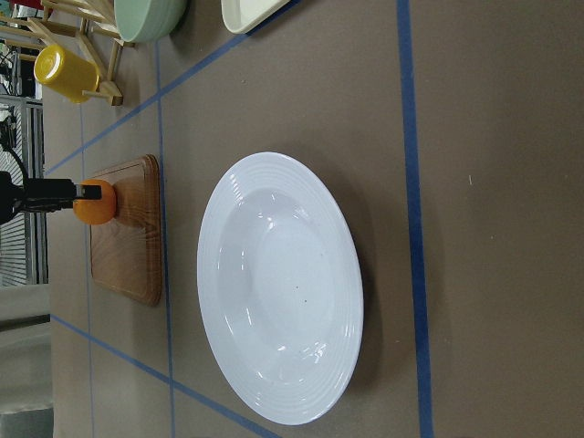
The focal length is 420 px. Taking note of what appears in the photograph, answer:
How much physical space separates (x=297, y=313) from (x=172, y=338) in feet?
0.928

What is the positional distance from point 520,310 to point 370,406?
139 millimetres

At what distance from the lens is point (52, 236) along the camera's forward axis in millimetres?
1131

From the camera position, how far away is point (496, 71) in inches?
9.42

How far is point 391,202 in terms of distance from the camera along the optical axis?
11.66 inches

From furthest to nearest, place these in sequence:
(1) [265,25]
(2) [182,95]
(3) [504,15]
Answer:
1. (2) [182,95]
2. (1) [265,25]
3. (3) [504,15]

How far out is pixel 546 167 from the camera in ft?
0.726

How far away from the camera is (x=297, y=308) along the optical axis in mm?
363

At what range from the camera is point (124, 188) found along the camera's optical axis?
0.664m

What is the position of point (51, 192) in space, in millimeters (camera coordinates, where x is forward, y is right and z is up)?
(616, -353, 37)

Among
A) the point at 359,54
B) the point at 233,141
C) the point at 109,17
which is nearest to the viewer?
the point at 359,54

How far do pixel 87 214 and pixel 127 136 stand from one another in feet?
0.464

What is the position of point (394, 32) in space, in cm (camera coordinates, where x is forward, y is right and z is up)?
(29.2, 7.1, 12.8)

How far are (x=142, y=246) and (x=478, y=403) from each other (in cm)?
49.2

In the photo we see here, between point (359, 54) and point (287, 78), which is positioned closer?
point (359, 54)

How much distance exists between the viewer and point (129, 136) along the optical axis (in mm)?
683

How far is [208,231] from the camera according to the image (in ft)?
1.406

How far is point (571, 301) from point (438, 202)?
0.091 meters

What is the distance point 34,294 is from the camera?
1610mm

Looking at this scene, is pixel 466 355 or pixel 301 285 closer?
pixel 466 355

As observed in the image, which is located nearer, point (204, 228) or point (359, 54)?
point (359, 54)

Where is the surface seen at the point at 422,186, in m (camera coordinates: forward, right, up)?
(0.278, 0.086, 0.020)

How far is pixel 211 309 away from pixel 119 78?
48.1cm
